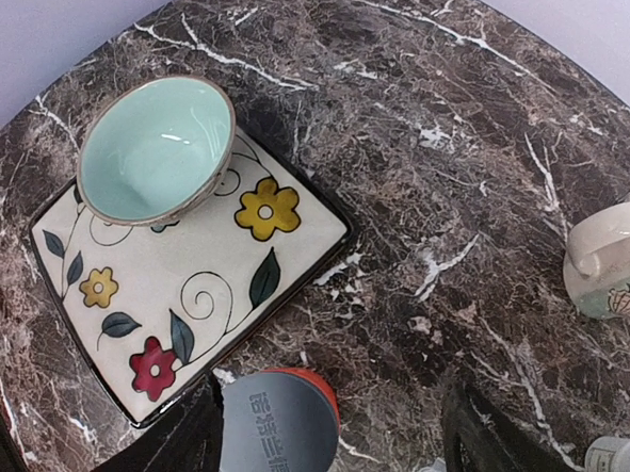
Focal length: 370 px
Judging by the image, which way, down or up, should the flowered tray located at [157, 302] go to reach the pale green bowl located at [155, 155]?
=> up
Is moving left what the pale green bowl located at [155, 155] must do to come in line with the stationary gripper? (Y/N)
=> N
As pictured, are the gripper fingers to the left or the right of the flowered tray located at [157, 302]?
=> right
